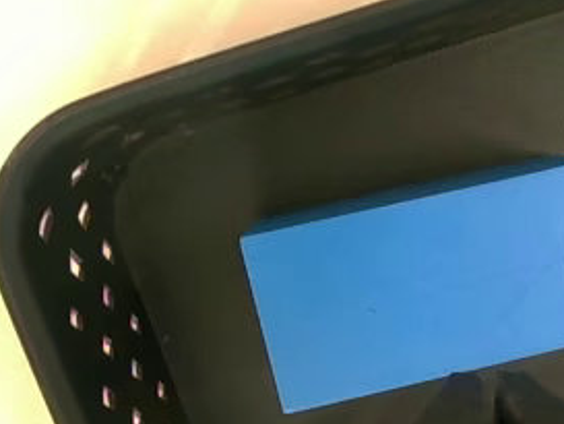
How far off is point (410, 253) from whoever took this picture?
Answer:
around 173 mm
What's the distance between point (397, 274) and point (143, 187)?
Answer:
around 77 mm
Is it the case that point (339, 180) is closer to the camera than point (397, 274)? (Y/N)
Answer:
N
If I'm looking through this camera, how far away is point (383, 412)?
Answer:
around 218 mm
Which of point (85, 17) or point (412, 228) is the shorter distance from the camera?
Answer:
point (412, 228)
